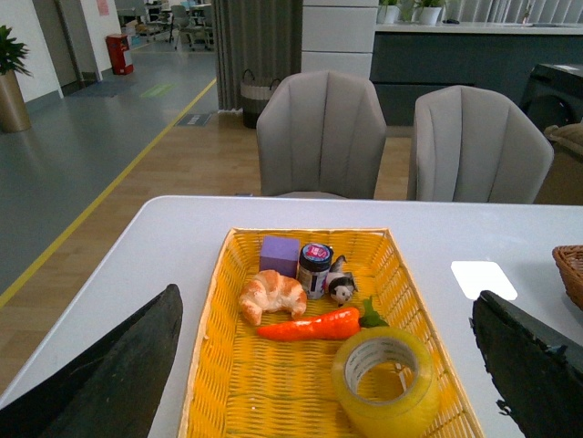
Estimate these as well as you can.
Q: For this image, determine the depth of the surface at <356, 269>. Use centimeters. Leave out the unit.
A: 62.2
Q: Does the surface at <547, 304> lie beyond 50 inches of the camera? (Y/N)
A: N
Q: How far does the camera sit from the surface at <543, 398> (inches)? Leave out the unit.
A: 3.0
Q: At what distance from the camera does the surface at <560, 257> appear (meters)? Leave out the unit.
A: 0.577
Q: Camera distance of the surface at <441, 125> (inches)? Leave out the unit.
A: 44.5
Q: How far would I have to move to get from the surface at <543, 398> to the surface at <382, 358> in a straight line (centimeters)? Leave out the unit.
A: 38.8
